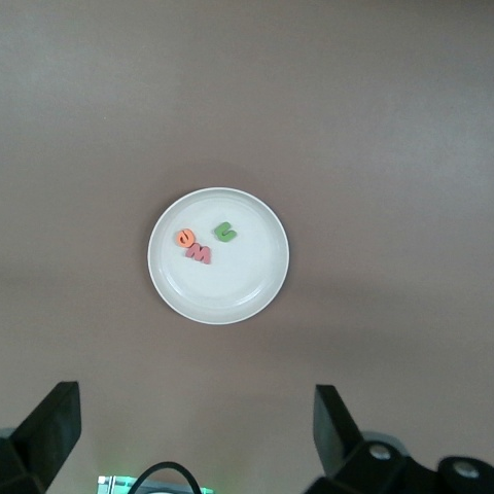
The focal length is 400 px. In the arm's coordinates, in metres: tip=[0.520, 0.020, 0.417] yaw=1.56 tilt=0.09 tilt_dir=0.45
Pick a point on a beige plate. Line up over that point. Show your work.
Beige plate: pixel (235, 288)
Going straight down, the gripper lands at: (205, 235)
Gap right in the picture: about 0.043 m
Gap up in the picture: about -0.082 m
Picture right, in the arm's axes = (cos(yaw), sin(yaw)) = (cos(1.56), sin(1.56)) = (0.011, 1.000)
Picture up, in the arm's axes = (-sin(yaw), cos(yaw)) = (-1.000, 0.011)
Move = gap right * picture right + gap up * picture up = 0.043 * (0.011, 1.000) + (-0.082) * (-1.000, 0.011) = (0.082, 0.042) m
Goal = tip + move = (0.520, 0.020) + (0.082, 0.042) = (0.602, 0.062) m
Distance to move = sqrt(0.082^2 + 0.042^2) = 0.092 m
Lined up to begin with (within 0.02 m)? 0.092 >= 0.02, so no
